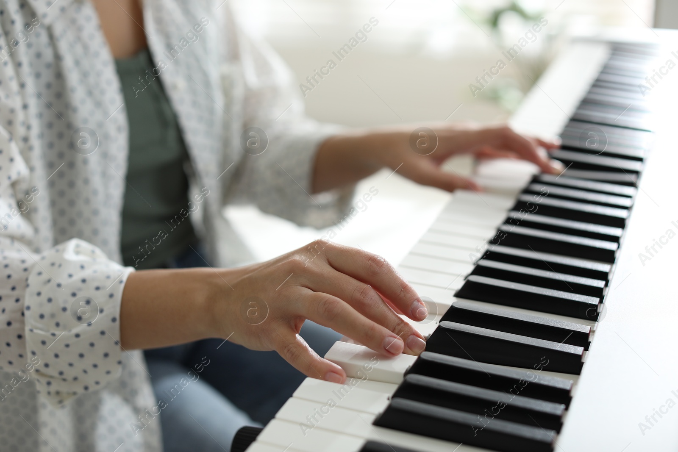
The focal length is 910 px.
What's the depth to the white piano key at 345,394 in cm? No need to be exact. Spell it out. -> Fifty-one centimetres.
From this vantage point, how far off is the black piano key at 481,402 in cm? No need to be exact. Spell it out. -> Forty-nine centimetres.
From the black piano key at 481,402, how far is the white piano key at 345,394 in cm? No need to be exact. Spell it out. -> Seven centimetres.
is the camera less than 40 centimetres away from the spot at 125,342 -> No.
